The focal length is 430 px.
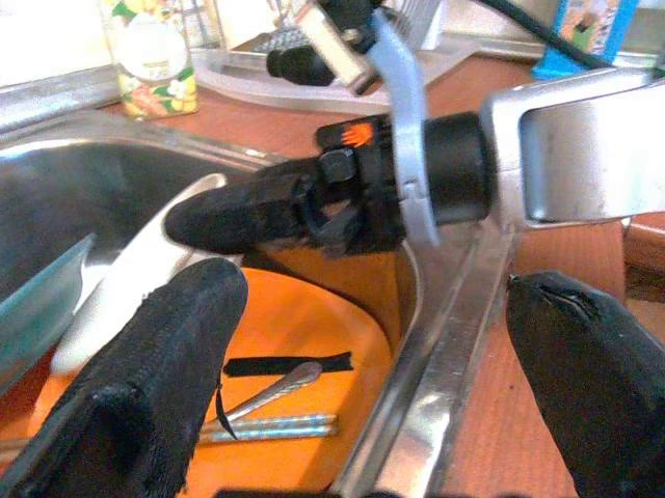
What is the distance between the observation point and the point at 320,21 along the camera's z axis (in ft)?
0.52

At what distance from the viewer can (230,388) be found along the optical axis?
11.46 inches

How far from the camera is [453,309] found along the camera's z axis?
21.8cm

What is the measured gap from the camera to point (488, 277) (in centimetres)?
24.0

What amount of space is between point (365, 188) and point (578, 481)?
0.12m

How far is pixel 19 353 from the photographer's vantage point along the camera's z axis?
10.12 inches

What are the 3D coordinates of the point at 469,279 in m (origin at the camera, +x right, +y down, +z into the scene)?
(0.074, 0.016, 0.238)

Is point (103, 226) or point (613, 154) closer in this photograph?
point (613, 154)

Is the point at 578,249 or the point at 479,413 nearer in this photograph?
the point at 479,413

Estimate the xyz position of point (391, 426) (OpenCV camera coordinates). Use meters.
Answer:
(0.021, 0.070, 0.168)

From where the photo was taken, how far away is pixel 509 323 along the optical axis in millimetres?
102

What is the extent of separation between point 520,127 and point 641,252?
0.799 feet

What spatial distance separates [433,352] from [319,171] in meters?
0.10

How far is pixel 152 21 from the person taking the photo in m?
0.40

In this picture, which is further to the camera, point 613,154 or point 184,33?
point 184,33

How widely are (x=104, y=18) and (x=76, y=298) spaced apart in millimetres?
272

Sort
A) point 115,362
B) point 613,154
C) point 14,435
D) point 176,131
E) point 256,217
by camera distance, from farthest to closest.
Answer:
point 176,131
point 14,435
point 256,217
point 613,154
point 115,362

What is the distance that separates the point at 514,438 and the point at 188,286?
149 mm

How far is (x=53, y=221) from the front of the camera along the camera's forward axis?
39.6 cm

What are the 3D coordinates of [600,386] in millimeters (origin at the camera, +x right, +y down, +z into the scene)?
(43, 22, 69)

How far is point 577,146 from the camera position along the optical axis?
138 millimetres

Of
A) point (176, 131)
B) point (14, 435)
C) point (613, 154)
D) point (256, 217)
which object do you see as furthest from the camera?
point (176, 131)

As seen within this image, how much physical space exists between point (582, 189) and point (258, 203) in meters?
0.12
